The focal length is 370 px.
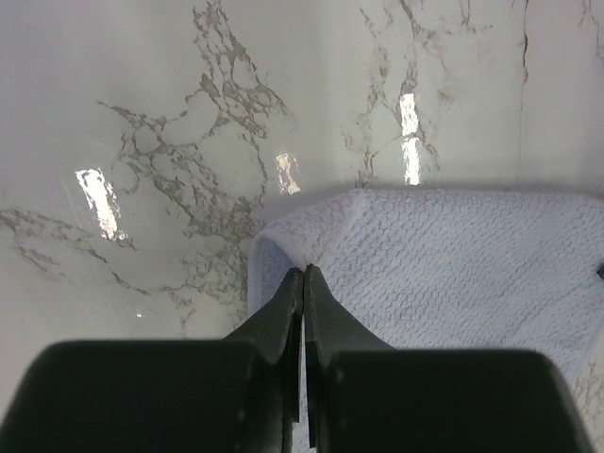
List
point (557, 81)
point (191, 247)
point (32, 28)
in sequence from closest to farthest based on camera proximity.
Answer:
point (32, 28)
point (191, 247)
point (557, 81)

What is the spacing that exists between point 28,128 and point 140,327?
86 mm

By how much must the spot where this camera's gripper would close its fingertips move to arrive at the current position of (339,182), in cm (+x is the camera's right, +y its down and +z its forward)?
(1.6, -4.0, 2.2)

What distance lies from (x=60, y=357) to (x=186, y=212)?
12.1cm

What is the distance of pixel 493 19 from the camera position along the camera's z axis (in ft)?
0.571

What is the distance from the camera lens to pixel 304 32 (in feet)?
0.479

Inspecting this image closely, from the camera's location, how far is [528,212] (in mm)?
206

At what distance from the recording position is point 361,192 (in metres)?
0.173

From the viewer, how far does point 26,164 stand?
0.416 ft

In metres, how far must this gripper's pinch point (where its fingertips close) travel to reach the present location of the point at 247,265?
0.031

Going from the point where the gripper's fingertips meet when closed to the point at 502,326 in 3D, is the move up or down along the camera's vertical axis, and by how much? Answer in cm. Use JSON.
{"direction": "down", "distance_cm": 4.3}

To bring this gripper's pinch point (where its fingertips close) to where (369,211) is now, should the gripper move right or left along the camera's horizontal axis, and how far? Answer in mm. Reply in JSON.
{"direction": "right", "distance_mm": 30}

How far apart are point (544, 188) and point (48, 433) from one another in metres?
0.254

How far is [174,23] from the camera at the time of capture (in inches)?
5.10

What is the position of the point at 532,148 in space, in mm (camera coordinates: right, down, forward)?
(128, -45, 208)

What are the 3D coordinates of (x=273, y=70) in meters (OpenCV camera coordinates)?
(-0.014, -0.063, 0.146)

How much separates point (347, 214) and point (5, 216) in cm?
13.1

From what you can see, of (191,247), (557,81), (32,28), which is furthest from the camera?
(557,81)

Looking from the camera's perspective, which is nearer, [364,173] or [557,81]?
[364,173]

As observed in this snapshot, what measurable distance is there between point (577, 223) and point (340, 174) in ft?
0.510

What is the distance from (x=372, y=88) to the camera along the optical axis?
0.163 metres

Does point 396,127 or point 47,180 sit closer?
point 47,180

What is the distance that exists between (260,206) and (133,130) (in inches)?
2.24

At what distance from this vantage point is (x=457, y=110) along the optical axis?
0.182 meters

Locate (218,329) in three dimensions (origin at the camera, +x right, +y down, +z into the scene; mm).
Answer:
(-41, 47, 172)

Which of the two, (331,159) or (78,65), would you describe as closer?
(78,65)

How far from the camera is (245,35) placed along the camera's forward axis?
13.9 centimetres
